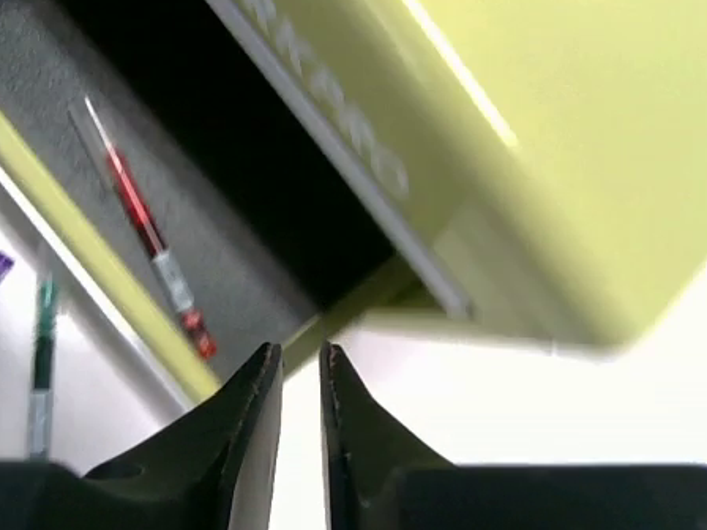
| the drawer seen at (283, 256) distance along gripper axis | 15.0 cm |
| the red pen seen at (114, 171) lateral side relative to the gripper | Left |
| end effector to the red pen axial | 16.2 cm |
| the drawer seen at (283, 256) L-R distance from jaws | Left: 1.9 cm |
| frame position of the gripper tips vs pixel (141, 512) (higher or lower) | Higher |
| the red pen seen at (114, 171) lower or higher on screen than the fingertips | Higher |
